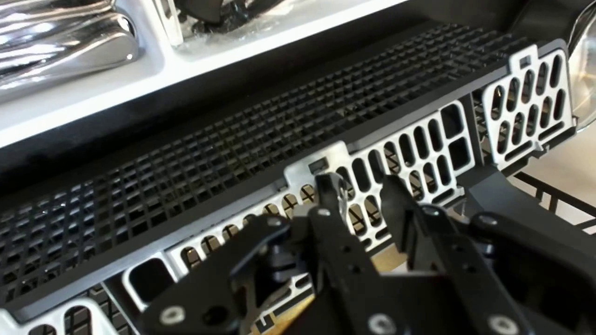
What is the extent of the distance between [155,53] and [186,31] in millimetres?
25

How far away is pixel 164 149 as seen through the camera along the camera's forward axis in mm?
253

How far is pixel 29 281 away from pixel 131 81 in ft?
0.417

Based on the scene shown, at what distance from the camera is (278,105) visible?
262mm

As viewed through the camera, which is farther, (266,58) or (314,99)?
(266,58)

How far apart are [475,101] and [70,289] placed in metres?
0.265

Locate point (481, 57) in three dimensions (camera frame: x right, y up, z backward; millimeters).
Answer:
(134, 82, -253)

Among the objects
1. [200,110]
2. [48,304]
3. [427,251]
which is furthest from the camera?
[200,110]

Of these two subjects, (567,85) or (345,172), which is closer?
(345,172)

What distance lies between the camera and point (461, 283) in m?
0.083

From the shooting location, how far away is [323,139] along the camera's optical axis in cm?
21.2

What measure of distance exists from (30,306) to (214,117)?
0.535 feet

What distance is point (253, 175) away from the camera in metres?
0.198

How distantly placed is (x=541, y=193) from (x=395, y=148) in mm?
1182

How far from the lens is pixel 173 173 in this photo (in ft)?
0.734

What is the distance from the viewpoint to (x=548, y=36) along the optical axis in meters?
0.372

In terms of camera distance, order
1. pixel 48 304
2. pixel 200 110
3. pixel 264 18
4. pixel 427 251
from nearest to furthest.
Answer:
1. pixel 427 251
2. pixel 48 304
3. pixel 264 18
4. pixel 200 110

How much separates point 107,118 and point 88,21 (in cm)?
6.9

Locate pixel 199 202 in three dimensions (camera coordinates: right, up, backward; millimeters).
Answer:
(-57, -19, -193)

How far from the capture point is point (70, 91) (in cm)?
21.7

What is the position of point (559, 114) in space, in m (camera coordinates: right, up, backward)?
(0.202, 0.042, -0.267)

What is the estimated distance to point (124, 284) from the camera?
0.174 metres

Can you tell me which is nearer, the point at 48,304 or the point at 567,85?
the point at 48,304
